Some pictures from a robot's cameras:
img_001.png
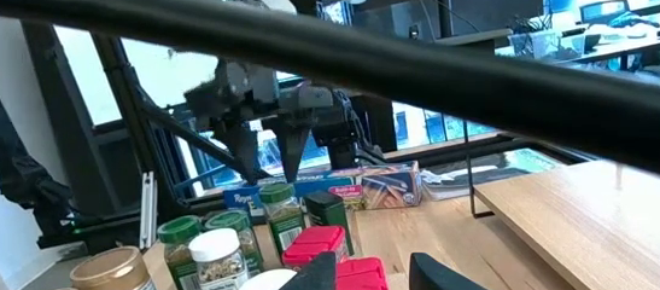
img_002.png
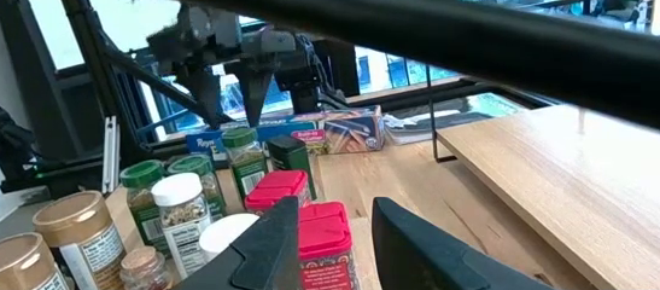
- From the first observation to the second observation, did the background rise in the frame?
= yes
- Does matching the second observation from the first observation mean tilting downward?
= yes
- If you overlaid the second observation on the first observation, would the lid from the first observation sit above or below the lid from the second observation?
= below
